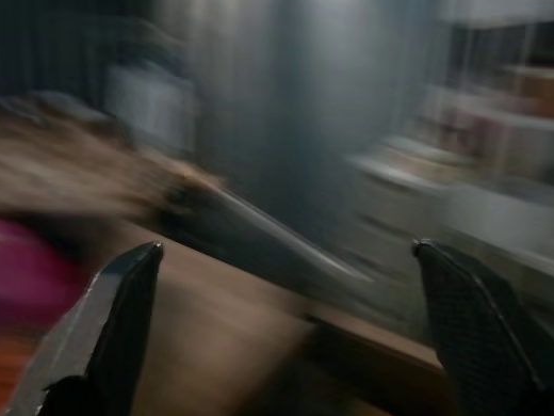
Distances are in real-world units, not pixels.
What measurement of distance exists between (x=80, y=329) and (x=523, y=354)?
73 millimetres

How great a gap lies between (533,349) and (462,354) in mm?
15

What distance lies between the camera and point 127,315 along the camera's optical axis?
3.22 inches

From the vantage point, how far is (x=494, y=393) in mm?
77

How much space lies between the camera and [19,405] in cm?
6.2

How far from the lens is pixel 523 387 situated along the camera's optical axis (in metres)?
0.071

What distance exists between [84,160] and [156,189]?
0.516 ft

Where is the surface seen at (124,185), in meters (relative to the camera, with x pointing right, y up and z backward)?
(-0.290, 0.044, -0.805)

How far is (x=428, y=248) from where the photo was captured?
0.333 feet

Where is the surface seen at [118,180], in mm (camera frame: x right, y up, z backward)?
(-303, 53, -809)

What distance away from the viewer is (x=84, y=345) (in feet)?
0.227

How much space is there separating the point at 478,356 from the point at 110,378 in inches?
2.62

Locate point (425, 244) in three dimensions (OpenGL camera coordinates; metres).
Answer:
(0.035, -0.009, -0.104)

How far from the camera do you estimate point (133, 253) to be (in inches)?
3.84

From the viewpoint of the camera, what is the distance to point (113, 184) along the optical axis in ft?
2.608

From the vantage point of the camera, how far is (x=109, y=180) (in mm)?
798
